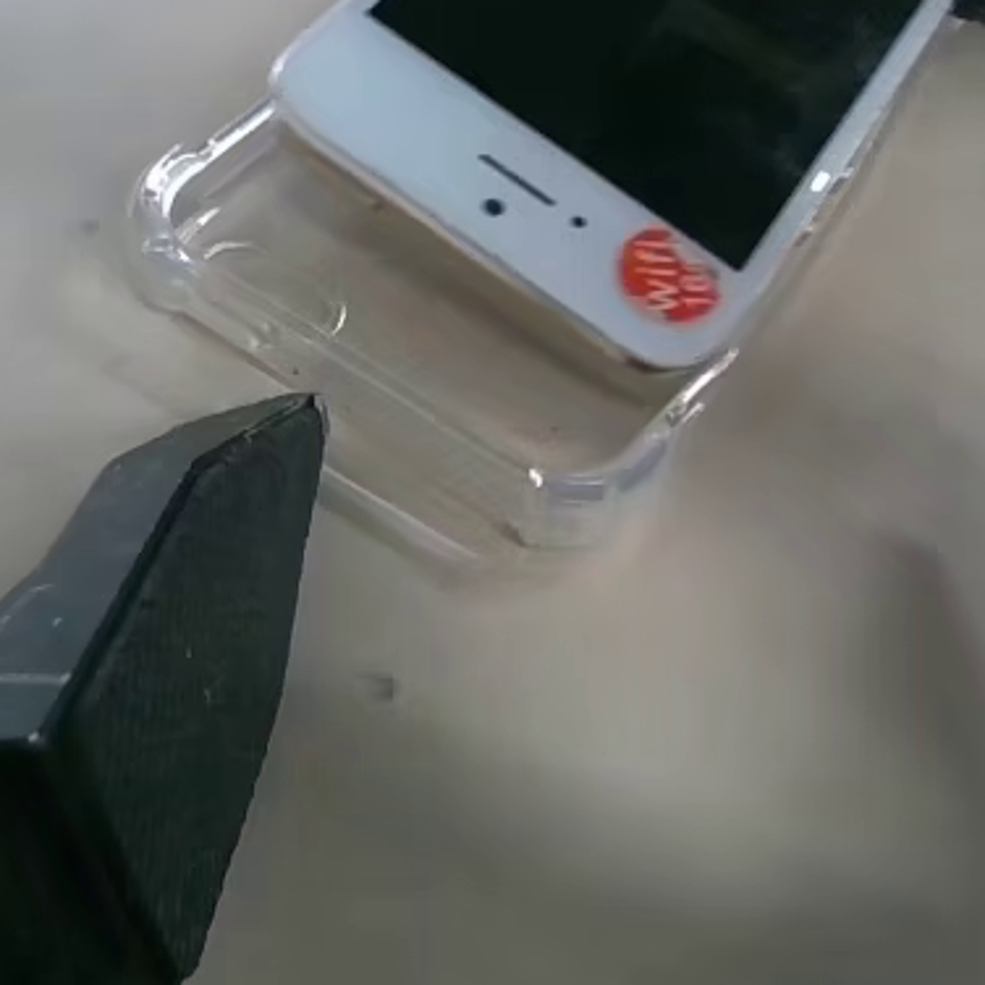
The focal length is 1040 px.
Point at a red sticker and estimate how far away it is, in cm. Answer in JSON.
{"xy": [666, 276], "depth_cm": 11.1}
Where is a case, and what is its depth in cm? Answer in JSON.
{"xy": [433, 399], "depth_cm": 11.0}
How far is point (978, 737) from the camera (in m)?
0.102
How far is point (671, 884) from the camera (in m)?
0.092
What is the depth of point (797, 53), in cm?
13.0
